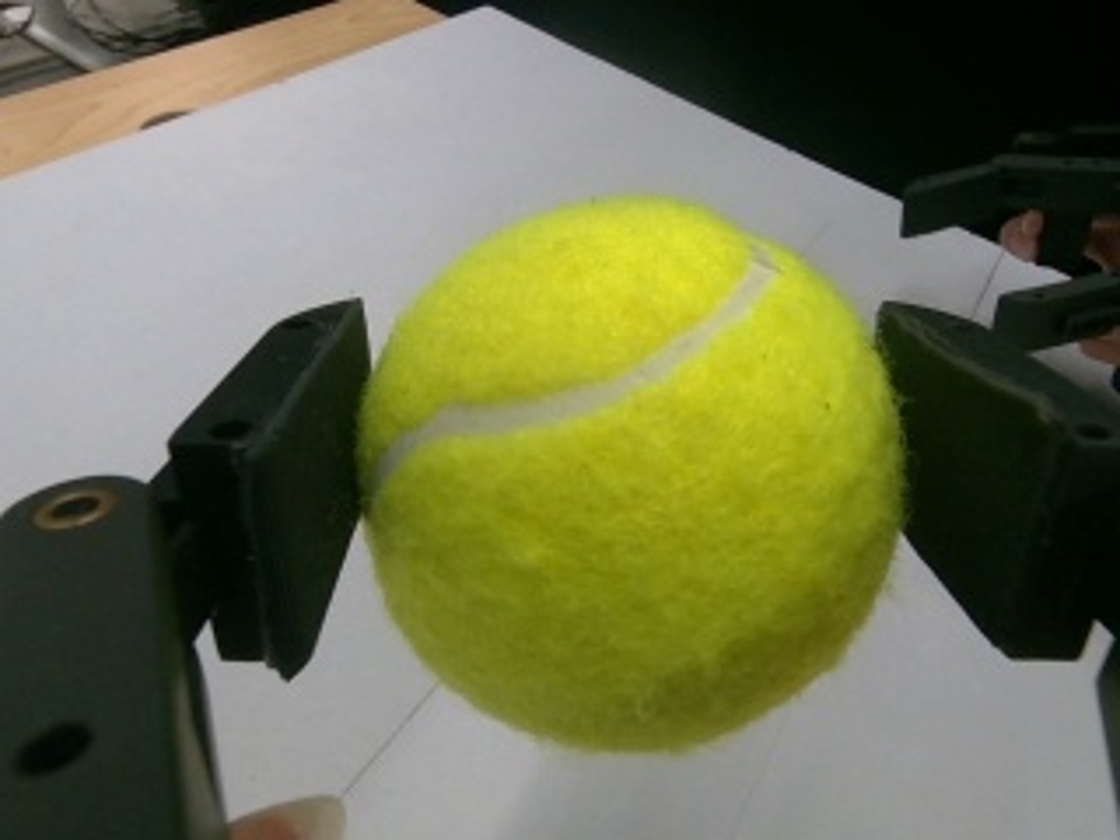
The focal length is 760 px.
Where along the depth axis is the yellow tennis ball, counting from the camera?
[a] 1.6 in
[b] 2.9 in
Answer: [b]
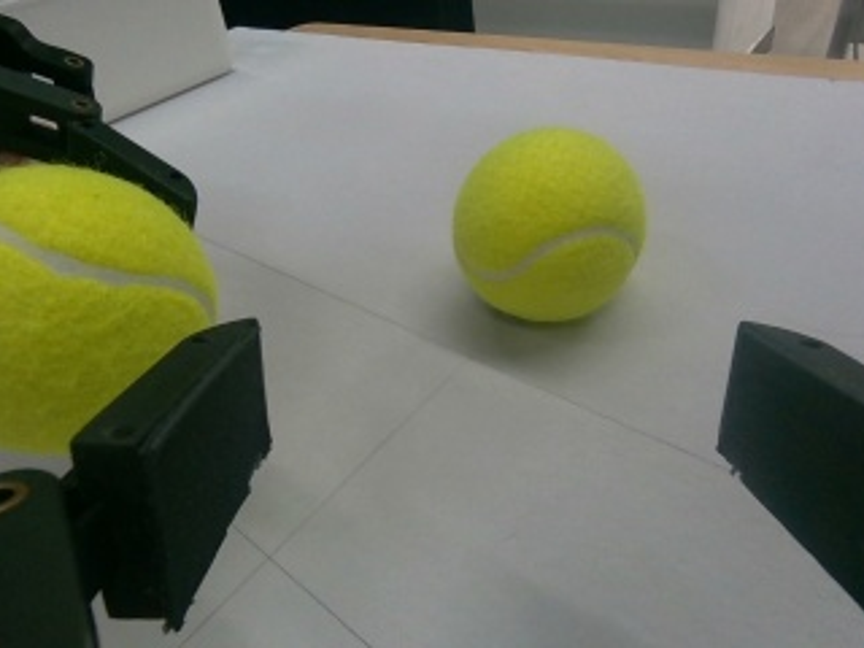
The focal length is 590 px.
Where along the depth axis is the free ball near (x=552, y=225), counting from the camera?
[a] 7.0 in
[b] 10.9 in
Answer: [a]
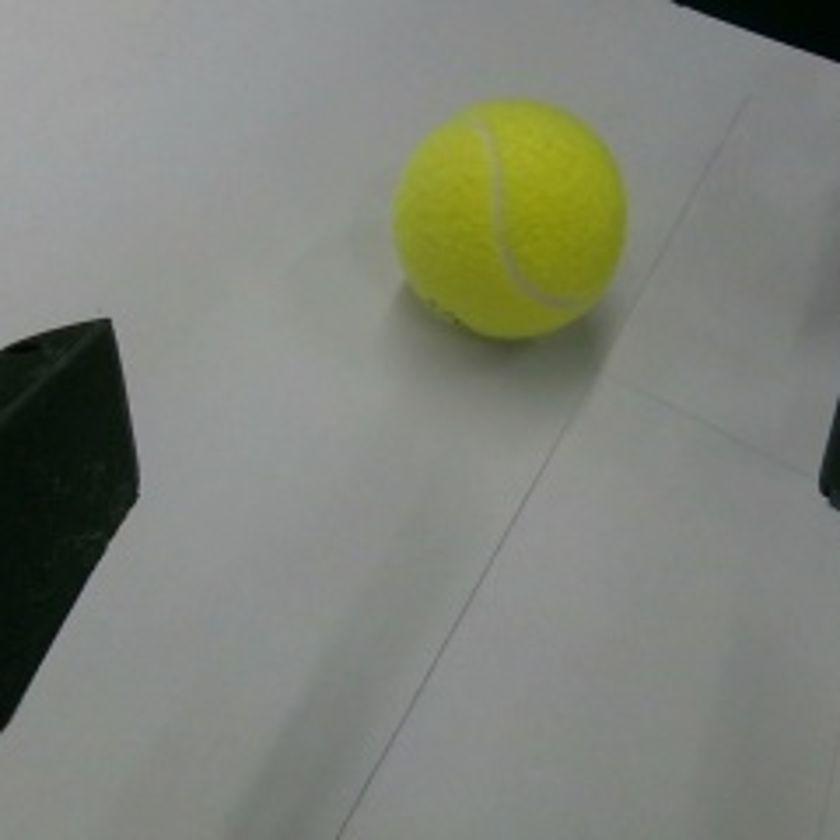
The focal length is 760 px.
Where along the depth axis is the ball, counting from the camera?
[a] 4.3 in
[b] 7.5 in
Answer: [b]
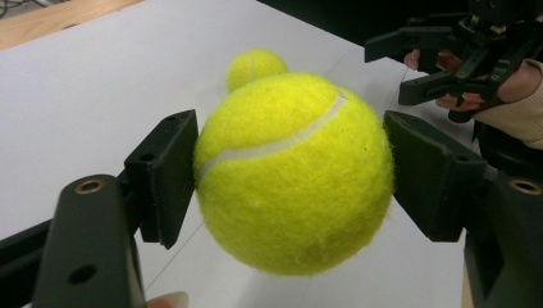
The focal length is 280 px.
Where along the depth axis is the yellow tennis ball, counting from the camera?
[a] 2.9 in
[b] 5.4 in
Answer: [a]
